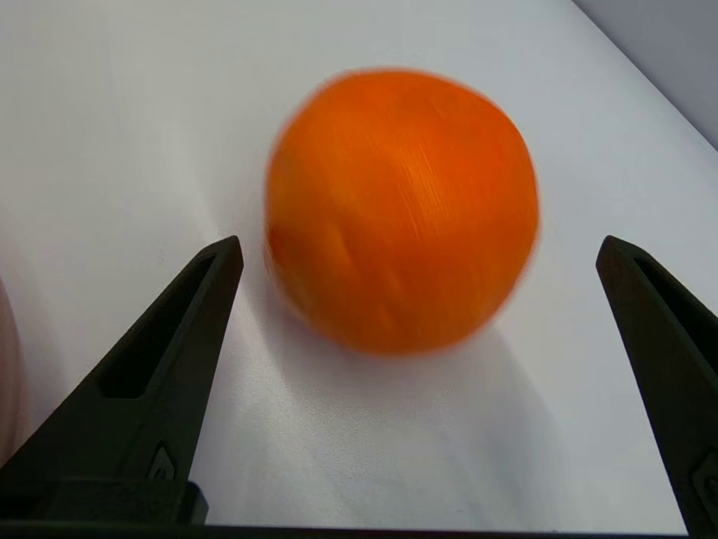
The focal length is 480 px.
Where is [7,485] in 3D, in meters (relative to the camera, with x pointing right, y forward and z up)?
(-0.048, 0.066, -0.029)

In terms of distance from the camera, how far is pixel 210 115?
206 millimetres

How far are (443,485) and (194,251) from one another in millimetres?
110

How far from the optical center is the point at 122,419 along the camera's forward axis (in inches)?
2.97

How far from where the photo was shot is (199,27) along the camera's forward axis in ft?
0.786

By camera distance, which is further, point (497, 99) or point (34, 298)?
point (497, 99)

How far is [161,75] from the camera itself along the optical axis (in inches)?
8.44

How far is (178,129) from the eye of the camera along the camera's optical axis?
0.198 m

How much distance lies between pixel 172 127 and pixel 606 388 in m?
0.193

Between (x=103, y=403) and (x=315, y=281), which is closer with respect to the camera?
(x=103, y=403)

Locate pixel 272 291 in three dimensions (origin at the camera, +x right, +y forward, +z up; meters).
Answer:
(-0.029, 0.164, -0.007)

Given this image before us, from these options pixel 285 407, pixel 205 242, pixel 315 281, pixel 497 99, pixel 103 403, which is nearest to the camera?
pixel 103 403

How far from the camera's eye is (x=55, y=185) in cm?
17.2

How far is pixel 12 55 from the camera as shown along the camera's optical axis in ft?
0.668

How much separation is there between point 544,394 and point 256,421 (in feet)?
0.311

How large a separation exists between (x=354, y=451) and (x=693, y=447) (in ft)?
0.277

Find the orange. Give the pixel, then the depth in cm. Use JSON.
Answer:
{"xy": [402, 210], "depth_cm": 10.9}

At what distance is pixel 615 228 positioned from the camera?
0.703 feet
